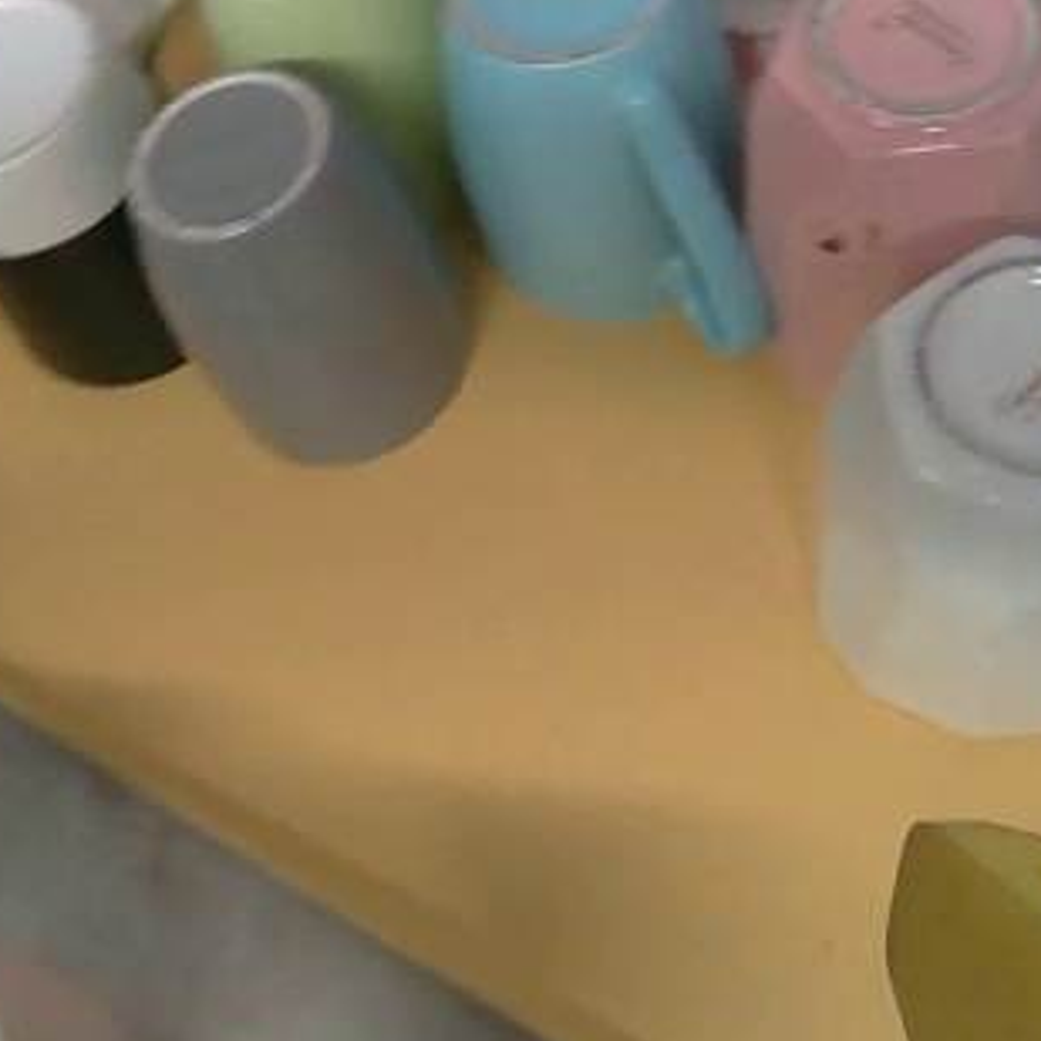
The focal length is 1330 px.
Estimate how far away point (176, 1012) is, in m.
0.339
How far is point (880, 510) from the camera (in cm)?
25.7
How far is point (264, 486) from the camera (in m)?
0.400
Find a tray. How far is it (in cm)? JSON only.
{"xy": [480, 682], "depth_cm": 35.5}
